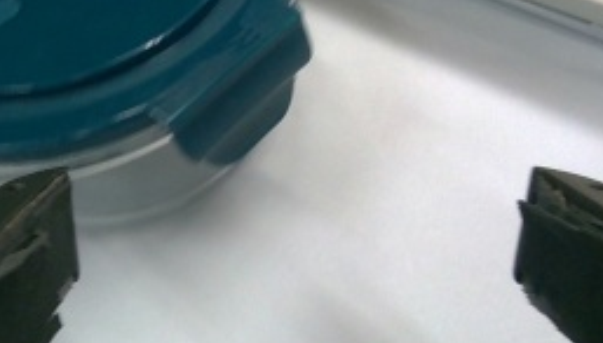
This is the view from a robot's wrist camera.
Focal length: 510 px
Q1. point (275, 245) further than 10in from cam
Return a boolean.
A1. False

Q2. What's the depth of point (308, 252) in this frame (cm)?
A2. 17.3cm

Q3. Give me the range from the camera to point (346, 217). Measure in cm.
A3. 18.0cm

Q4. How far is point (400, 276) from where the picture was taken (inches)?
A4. 6.6in

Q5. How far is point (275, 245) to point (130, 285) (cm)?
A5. 5.1cm

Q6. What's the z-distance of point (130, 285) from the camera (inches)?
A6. 6.7in

